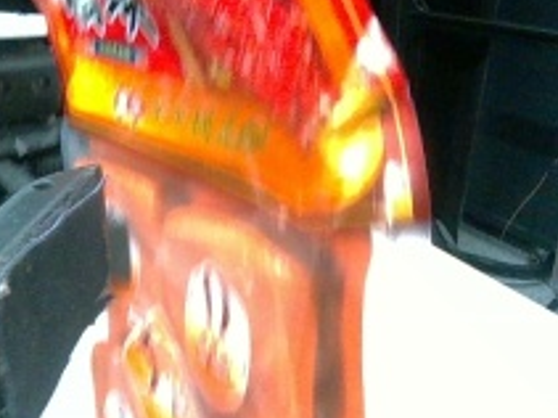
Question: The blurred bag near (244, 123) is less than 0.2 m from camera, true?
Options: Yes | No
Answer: Yes

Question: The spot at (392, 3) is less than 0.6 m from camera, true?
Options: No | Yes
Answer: No

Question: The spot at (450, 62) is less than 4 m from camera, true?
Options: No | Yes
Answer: Yes

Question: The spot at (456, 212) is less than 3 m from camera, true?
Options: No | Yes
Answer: Yes

